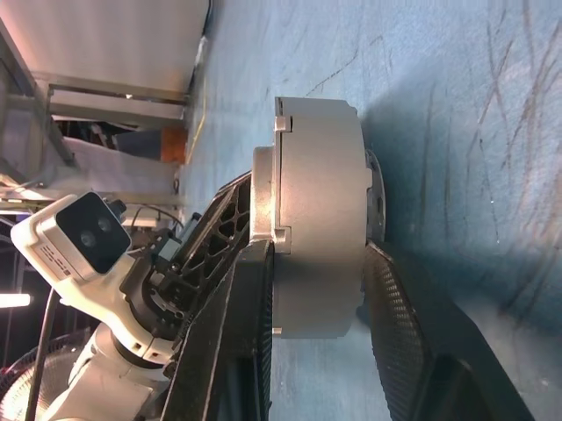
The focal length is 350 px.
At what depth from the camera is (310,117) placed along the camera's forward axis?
11.0 centimetres

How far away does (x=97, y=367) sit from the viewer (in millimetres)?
221

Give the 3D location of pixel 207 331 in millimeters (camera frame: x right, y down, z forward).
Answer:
(-13, 23, 66)

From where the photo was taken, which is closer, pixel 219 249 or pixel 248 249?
pixel 248 249

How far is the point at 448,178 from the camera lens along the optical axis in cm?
11.0

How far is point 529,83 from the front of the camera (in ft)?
0.29

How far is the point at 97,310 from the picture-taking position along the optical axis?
0.632 ft

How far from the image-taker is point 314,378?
0.19 m

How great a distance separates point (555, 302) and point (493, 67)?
0.07 metres

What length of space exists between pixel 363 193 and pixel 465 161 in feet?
0.11

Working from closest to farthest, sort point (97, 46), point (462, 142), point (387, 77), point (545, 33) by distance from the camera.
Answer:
point (545, 33) < point (462, 142) < point (387, 77) < point (97, 46)

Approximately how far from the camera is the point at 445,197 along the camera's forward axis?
0.11m

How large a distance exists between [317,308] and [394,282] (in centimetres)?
3.5

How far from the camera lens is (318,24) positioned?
0.679 feet

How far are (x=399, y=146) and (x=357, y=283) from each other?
6.2 cm

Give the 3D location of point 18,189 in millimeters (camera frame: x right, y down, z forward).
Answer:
(-612, -51, 812)

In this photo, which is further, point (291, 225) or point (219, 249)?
point (219, 249)

